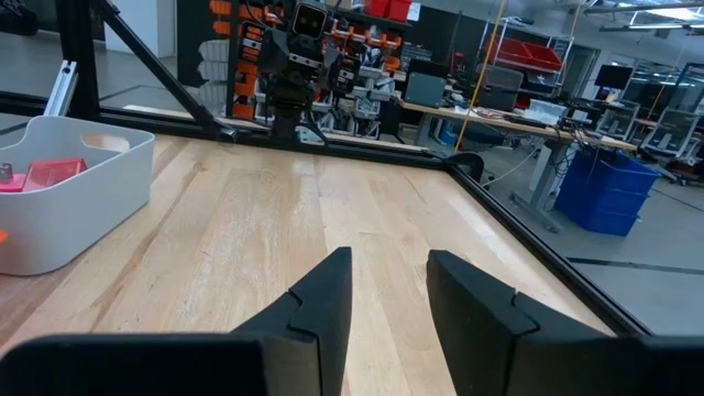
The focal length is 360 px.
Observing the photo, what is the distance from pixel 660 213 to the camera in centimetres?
350.5

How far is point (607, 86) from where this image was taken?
420.1cm

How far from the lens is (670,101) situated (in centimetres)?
430.1

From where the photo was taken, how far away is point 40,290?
0.281 metres

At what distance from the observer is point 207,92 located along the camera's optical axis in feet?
8.748

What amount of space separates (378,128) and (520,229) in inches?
74.50

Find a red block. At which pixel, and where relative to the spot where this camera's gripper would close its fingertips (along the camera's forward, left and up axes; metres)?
(50, 173), offset (0.212, 0.289, 0.041)

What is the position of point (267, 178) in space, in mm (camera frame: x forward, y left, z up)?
(572, 139, 31)

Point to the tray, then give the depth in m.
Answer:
(77, 215), 0.303 m

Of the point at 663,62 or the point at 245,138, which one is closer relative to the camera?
the point at 245,138

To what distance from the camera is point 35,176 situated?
0.314 meters

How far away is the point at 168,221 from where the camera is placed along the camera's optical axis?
1.337 ft

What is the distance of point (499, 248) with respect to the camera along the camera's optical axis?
1.661 feet

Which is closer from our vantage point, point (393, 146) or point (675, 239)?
point (393, 146)

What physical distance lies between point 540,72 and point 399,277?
167.94 inches

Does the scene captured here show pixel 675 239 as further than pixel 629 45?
No

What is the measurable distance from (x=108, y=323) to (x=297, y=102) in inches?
20.29

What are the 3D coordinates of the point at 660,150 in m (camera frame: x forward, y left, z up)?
(4.215, -3.672, 0.574)

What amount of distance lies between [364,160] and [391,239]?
0.312 metres
